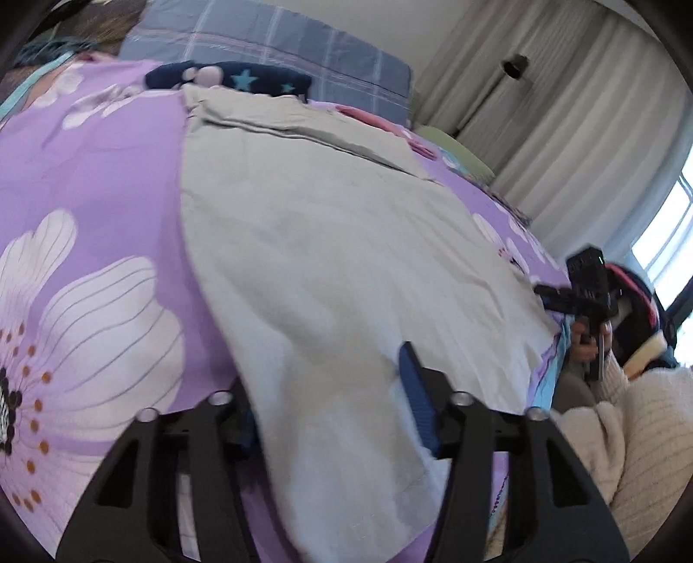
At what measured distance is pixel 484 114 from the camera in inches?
47.01

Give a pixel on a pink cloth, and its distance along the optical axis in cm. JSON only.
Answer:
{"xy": [377, 121], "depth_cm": 60.9}

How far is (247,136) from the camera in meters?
0.24

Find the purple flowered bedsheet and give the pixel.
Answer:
(87, 182)

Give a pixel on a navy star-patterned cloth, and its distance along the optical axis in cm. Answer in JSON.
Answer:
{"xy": [234, 80], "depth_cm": 39.2}

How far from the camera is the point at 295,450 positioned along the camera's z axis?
0.08 meters

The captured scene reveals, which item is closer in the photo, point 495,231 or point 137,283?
point 137,283

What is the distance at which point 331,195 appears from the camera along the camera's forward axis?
22.0 cm

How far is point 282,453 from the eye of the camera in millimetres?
73

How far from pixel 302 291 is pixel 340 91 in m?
1.27

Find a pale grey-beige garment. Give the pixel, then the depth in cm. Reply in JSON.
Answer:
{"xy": [329, 243], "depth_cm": 16.9}

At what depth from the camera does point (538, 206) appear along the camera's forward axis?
110.1 centimetres

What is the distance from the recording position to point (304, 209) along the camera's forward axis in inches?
7.30

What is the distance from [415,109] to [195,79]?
1.52m

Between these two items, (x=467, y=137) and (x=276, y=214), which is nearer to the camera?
(x=276, y=214)

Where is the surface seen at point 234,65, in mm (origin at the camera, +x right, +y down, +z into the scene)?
(-226, -444, 382)

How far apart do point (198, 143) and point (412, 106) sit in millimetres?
1683

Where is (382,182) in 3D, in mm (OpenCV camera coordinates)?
(47, -121, 312)

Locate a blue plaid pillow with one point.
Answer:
(269, 48)

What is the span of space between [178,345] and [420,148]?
69.8cm

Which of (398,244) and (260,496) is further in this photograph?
(398,244)

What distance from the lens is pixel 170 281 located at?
0.11 m
